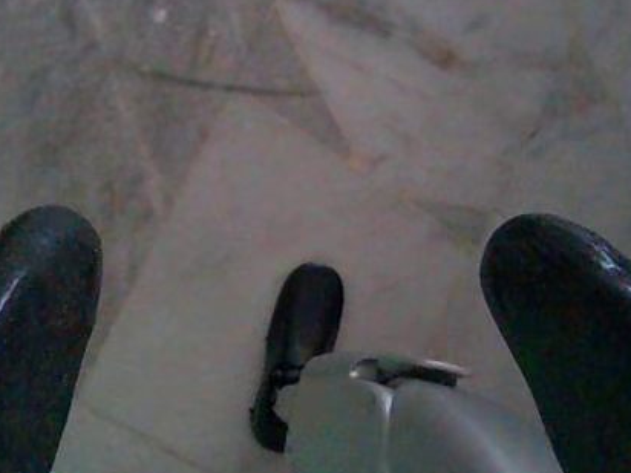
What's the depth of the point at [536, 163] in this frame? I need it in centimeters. 72.3
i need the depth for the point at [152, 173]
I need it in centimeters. 67.9
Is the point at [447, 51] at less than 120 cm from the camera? yes
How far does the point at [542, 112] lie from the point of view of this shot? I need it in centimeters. 72.5
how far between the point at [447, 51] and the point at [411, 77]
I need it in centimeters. 5.2
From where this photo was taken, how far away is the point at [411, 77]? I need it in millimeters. 708
